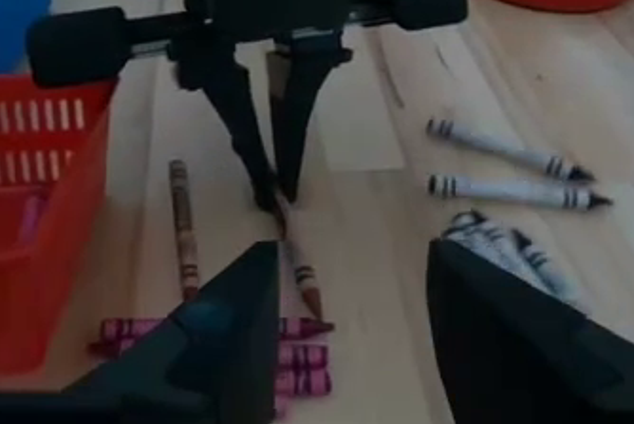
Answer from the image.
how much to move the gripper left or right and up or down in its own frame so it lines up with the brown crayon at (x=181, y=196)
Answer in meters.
left: 0.067 meters, down: 0.067 meters
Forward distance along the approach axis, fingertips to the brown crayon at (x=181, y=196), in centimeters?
about 18.1 centimeters
